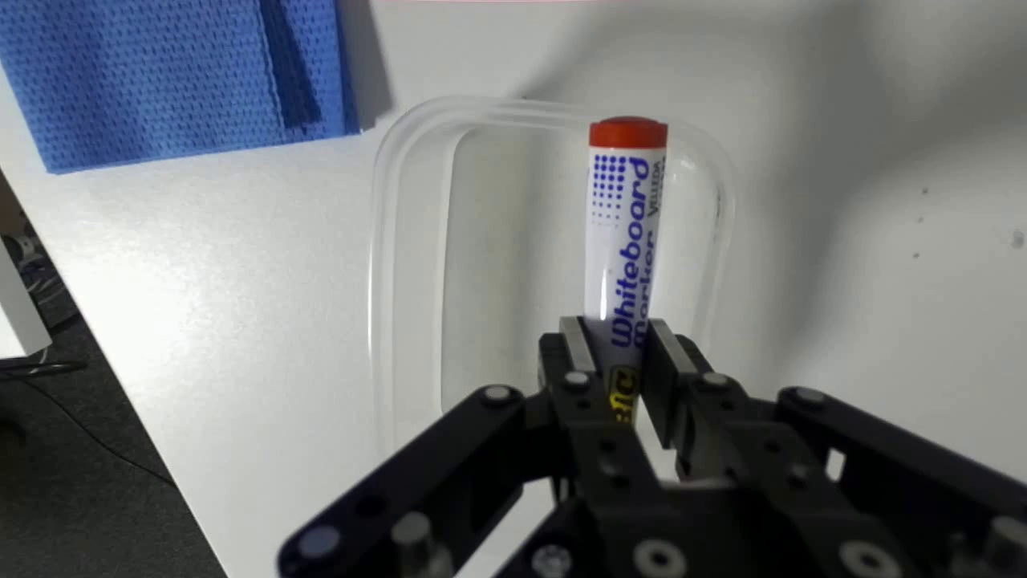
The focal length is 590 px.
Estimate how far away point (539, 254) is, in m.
0.24
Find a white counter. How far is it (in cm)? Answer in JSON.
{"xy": [265, 320], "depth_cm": 26.7}
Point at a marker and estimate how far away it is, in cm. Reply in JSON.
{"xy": [622, 217], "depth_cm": 14.6}
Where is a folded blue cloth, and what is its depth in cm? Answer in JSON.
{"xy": [176, 80], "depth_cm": 22.1}
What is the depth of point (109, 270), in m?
0.26
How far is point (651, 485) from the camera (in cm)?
9.0
